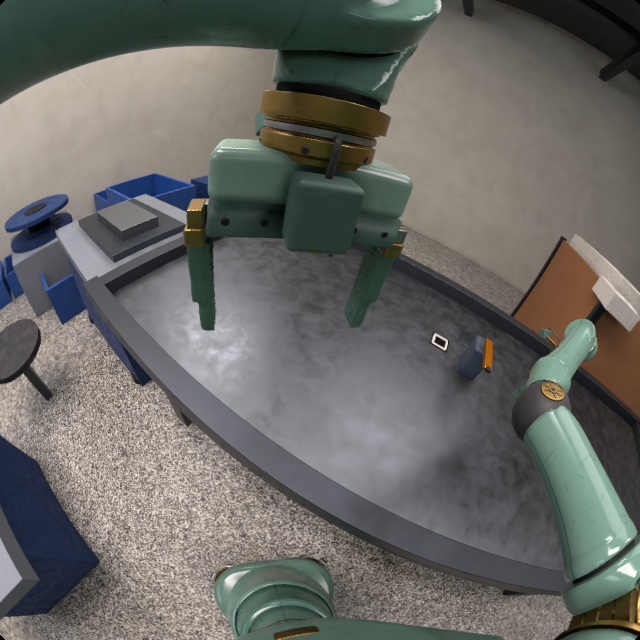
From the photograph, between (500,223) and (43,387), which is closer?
(43,387)

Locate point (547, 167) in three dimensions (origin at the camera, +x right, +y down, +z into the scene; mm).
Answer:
(3388, -2271, 2548)

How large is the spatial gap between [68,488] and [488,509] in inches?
72.35

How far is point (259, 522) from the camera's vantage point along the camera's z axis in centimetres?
102.4

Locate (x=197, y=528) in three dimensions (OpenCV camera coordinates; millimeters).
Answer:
(-580, 987, 920)

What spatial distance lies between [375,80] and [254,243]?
108.2 cm

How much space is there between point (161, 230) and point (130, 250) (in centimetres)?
20.9

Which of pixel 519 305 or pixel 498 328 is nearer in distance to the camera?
pixel 498 328

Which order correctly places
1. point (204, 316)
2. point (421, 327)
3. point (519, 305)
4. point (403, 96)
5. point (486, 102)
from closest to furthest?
point (204, 316), point (421, 327), point (519, 305), point (486, 102), point (403, 96)

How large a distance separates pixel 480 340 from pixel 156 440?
157.3cm

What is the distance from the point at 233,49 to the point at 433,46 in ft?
10.101

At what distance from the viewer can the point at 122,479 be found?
960 millimetres

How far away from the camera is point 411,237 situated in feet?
13.173

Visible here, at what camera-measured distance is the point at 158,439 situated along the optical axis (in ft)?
3.904

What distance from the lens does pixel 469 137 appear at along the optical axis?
3.007m

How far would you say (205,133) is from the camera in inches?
128.97

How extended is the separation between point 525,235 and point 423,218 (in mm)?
1780

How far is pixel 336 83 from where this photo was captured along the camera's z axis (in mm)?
87

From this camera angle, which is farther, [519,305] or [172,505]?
[519,305]

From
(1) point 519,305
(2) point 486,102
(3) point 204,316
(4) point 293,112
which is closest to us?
(4) point 293,112

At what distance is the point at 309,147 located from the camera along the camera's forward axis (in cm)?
10.4

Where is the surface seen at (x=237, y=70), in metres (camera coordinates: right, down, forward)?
(-1.316, -3.980, 2.864)

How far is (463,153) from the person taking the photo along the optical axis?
3.203m
